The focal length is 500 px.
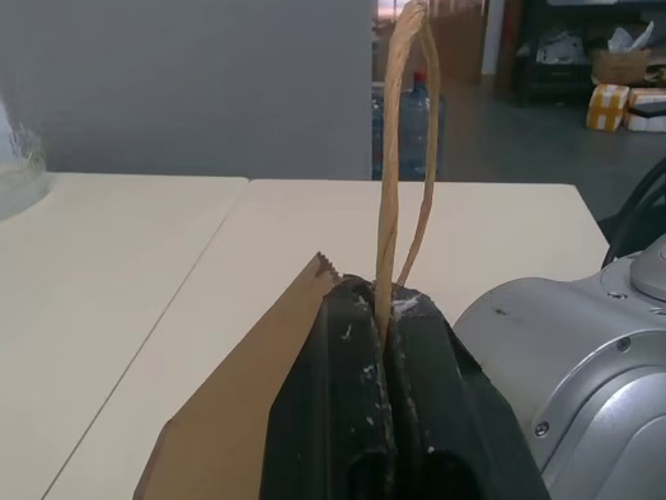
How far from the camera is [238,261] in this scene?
1.606 feet

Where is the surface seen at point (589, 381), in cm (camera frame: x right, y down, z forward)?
(6.7, 3.4, 13.0)

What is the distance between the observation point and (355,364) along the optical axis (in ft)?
0.22

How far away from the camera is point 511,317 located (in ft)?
0.53

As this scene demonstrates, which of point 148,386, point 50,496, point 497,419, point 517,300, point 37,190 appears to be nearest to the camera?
point 497,419

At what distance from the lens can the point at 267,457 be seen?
6.2 cm

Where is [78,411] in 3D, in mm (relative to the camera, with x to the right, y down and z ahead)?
(-175, 111, 340)

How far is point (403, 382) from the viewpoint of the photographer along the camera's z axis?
6.5 cm

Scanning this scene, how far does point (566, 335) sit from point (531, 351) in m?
0.01

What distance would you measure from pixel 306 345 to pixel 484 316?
0.360 ft

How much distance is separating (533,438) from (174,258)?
430 mm

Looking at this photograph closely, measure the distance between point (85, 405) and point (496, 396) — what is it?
35.1 cm

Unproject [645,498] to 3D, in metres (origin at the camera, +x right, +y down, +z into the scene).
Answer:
(0.085, 0.068, 0.135)

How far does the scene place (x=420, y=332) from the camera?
0.238 ft

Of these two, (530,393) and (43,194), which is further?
(43,194)

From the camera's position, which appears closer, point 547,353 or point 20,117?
point 547,353

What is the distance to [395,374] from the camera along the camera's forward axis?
67 millimetres

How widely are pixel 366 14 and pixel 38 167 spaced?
47.4cm

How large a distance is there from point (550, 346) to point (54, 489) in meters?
0.29

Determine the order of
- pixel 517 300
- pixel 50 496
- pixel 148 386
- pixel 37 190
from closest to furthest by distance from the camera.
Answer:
pixel 517 300 < pixel 50 496 < pixel 148 386 < pixel 37 190

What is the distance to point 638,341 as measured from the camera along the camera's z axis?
0.434ft

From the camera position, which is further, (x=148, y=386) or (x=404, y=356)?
(x=148, y=386)

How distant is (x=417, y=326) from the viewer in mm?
74
